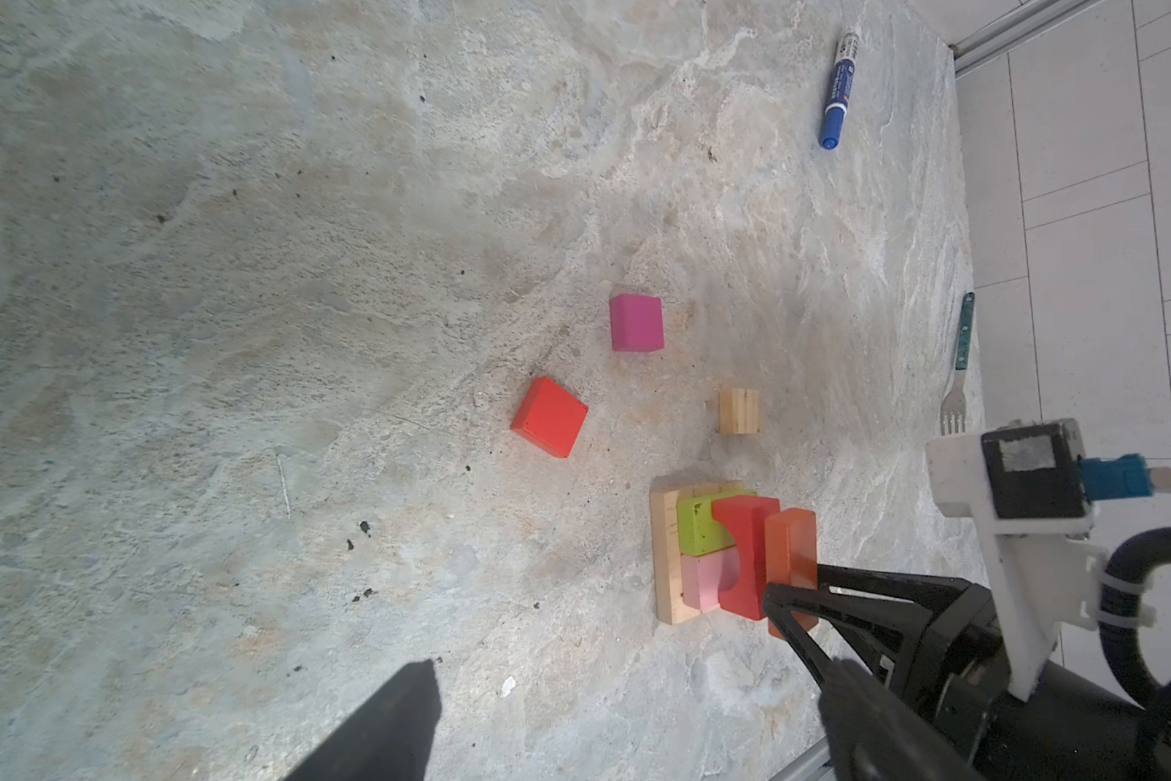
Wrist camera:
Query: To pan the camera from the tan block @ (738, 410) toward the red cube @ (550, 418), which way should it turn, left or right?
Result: left
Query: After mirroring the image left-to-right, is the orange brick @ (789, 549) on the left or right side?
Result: left
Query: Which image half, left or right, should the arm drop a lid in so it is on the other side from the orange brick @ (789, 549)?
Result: left
